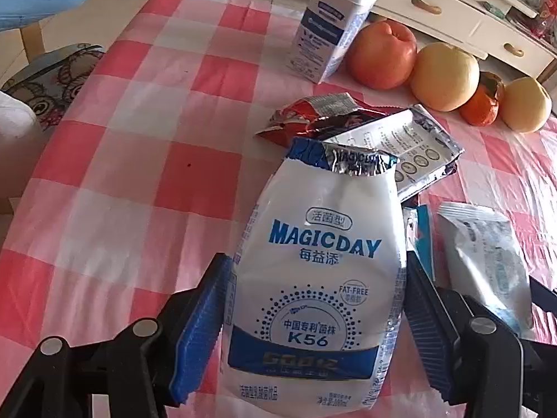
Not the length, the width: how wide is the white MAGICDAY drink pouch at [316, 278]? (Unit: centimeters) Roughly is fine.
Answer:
Approximately 5 centimeters
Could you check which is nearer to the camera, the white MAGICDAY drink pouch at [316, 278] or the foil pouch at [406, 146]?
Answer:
The white MAGICDAY drink pouch
